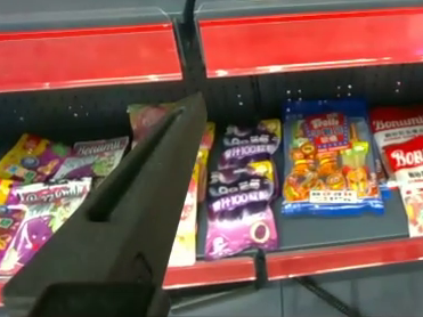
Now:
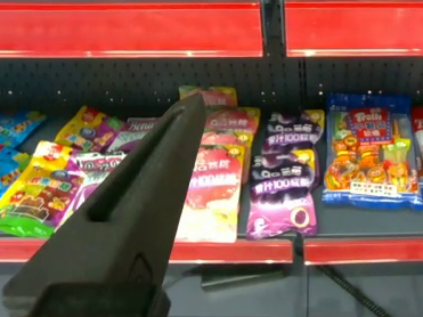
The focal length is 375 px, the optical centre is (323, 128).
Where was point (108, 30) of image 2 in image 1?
[8, 62]
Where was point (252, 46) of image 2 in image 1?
[170, 69]
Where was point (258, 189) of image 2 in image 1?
[215, 207]
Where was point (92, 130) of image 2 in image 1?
[35, 159]
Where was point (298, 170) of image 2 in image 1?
[256, 183]
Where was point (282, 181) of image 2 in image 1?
[240, 196]
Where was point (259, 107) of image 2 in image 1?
[214, 121]
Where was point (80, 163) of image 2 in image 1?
[21, 196]
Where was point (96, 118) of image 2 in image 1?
[39, 145]
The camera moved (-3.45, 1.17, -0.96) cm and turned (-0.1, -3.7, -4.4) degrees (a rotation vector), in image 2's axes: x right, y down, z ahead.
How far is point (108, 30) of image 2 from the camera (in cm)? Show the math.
In image 1: (8, 62)
Lens distortion: small
Without the rotation = (8, 62) rotated by (0.1, 3.7, 4.4) degrees = (53, 43)
Disparity in x = 53 - 108 = -55 px
Pixels from centre = 53 - 323 = -270 px
Depth = (focal length · move right - pixels from centre · move ahead) / disparity = (375 · (-3.45) - (-270) · (-0.96)) / (-55) = (-1293.75 - 259.2) / (-55) = -1552.95 / (-55) = 28.2 cm
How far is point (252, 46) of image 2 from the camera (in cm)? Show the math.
In image 1: (170, 69)
Lens distortion: small
Without the rotation = (170, 69) rotated by (0.1, 3.7, 4.4) degrees = (202, 59)
Disparity in x = 202 - 252 = -50 px
Pixels from centre = 202 - 323 = -121 px
Depth = (focal length · move right - pixels from centre · move ahead) / disparity = (375 · (-3.45) - (-121) · (-0.96)) / (-50) = (-1293.75 - 116.16) / (-50) = -1409.91 / (-50) = 28.2 cm
